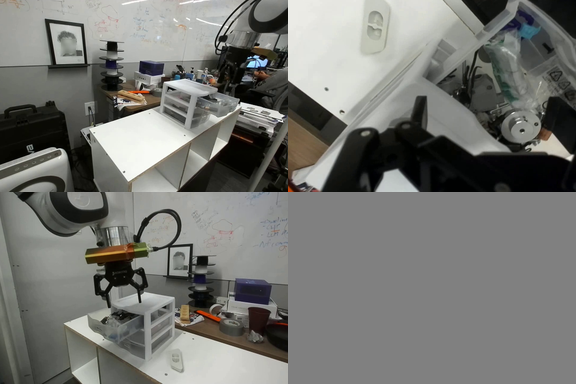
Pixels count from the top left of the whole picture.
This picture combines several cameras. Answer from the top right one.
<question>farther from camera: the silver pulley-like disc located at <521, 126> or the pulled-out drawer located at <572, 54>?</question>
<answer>silver pulley-like disc</answer>
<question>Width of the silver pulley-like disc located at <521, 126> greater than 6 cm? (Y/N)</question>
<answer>N</answer>
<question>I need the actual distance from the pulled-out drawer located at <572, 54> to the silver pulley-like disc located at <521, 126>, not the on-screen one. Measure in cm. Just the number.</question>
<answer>9.5</answer>
